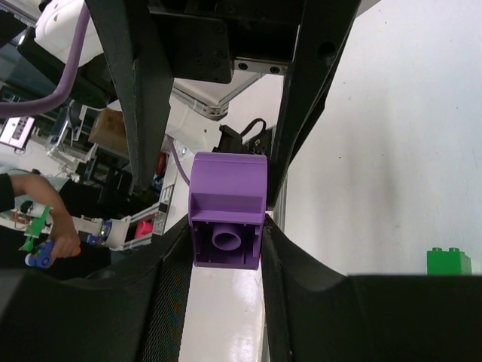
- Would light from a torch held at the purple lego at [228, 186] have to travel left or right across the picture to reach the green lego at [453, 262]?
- Right.
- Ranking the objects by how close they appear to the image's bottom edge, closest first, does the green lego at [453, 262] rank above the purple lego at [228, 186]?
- Yes.
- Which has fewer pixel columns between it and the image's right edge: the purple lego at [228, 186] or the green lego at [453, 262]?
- The green lego.
